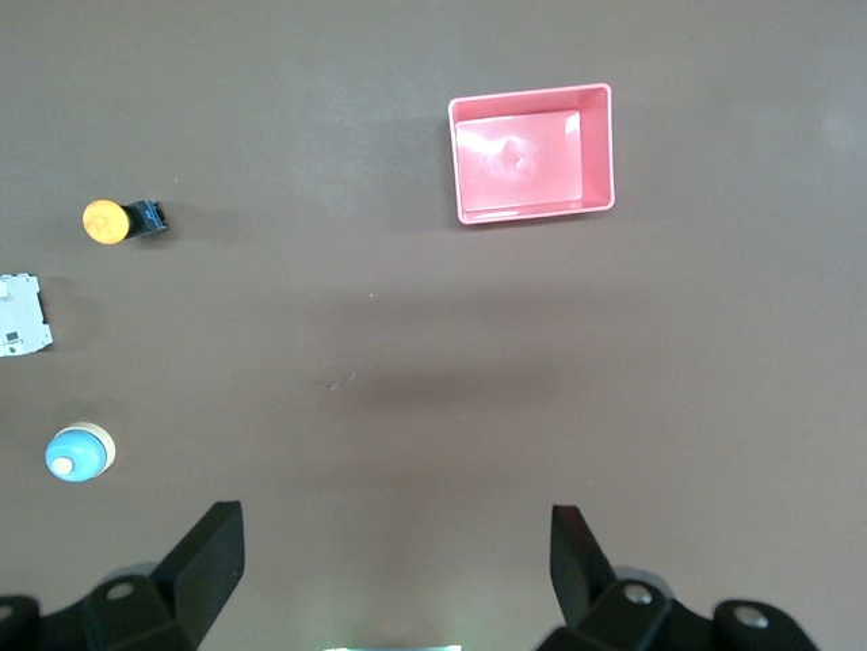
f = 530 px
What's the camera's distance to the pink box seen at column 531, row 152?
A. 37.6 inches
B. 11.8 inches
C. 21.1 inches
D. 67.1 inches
C
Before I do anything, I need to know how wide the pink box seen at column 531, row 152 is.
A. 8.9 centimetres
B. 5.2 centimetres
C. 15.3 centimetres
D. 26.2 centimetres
C
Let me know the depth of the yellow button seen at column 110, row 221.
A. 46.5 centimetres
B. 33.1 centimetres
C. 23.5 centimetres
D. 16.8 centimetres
A
